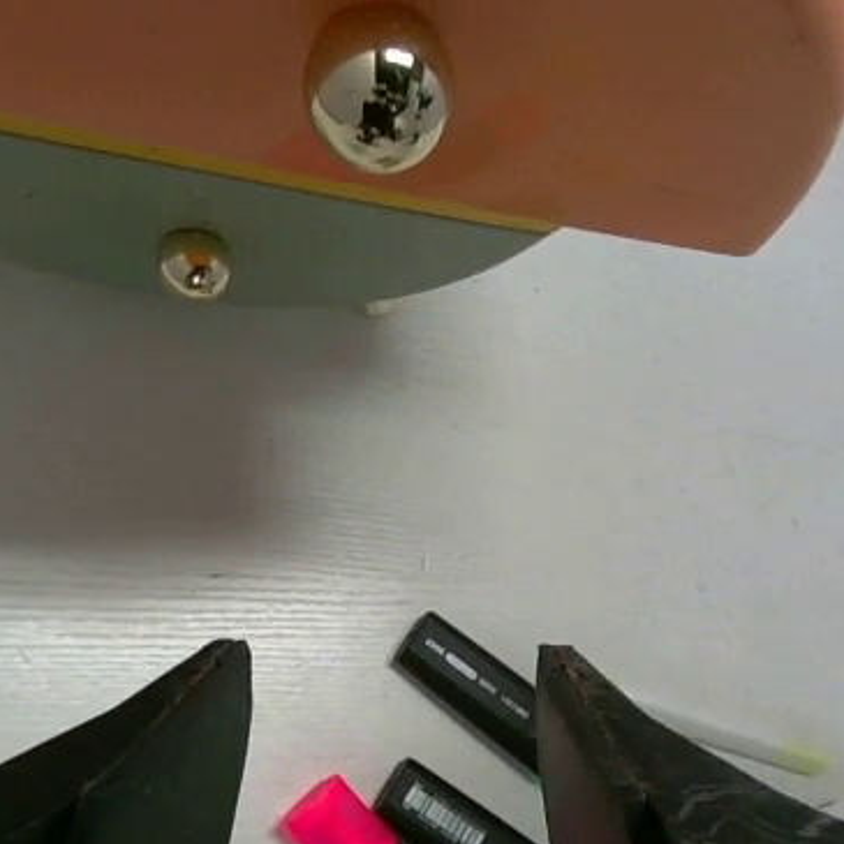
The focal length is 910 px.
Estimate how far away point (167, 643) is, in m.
0.309
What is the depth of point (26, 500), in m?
0.301
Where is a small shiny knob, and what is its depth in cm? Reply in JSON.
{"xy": [195, 257], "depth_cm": 27.0}
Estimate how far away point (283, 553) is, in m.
0.332
